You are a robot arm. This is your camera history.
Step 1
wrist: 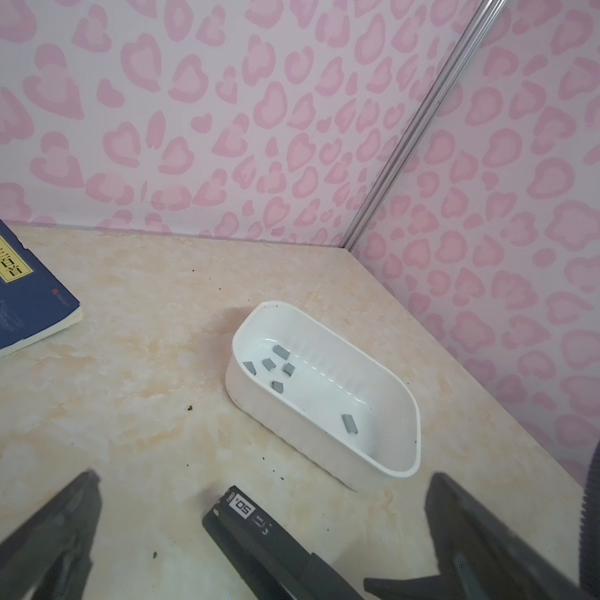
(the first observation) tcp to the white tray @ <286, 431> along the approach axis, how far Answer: 0.218m.
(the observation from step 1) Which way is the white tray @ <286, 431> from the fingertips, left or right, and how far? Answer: Right: 0.034m.
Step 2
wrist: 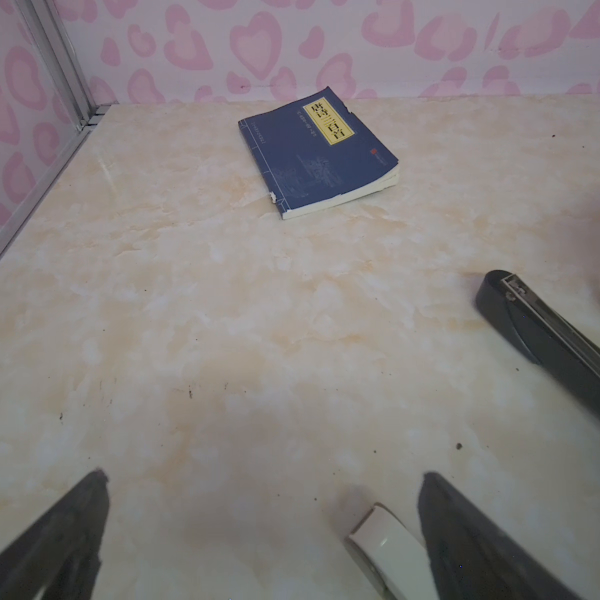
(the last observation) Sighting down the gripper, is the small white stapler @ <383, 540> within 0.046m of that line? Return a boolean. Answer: False
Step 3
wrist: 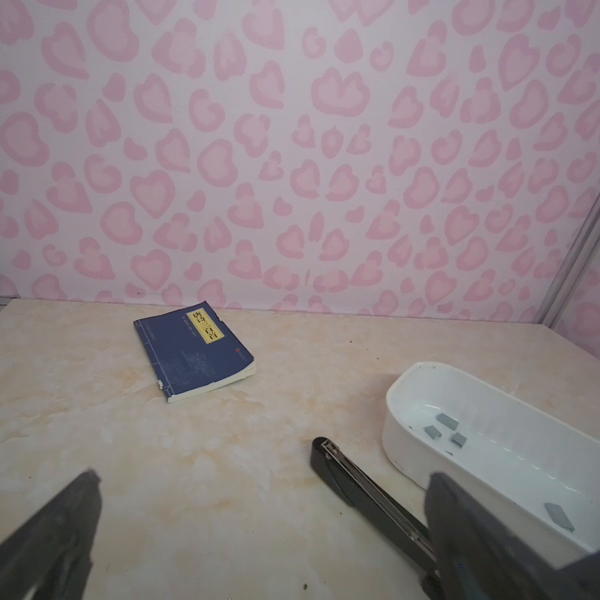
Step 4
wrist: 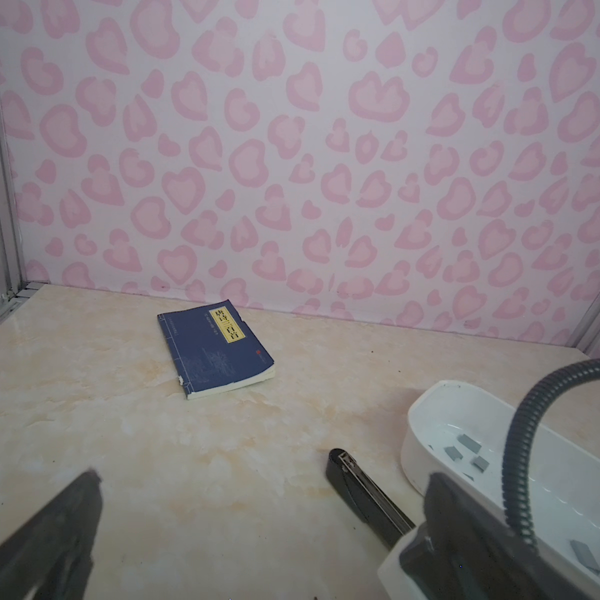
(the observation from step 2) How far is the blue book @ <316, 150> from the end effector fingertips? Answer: 0.367m.
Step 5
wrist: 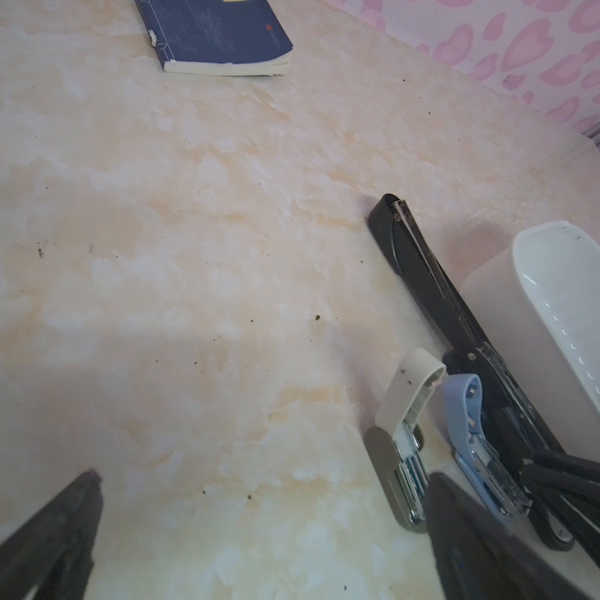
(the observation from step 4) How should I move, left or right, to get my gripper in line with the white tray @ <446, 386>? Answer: Right.
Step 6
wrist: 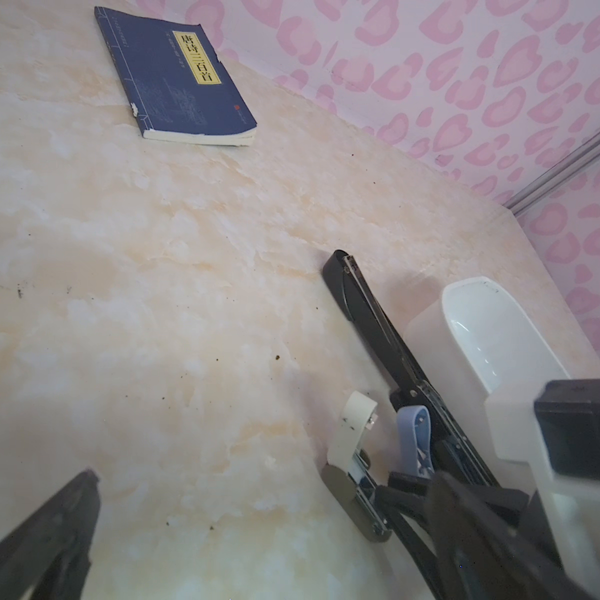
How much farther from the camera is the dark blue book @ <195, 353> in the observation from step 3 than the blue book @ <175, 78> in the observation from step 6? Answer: 0.120m.
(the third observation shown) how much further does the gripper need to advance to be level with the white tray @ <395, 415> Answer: 0.206m.
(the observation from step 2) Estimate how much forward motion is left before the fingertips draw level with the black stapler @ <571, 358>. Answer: 0.112m.
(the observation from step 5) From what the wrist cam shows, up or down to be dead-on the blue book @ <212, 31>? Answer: Up.
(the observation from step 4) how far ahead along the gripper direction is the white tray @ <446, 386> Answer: 0.277m.
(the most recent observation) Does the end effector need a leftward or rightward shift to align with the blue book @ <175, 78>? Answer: Left.
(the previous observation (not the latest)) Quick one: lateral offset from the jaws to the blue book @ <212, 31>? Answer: Left: 0.039m.
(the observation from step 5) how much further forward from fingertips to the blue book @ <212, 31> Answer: 0.325m.
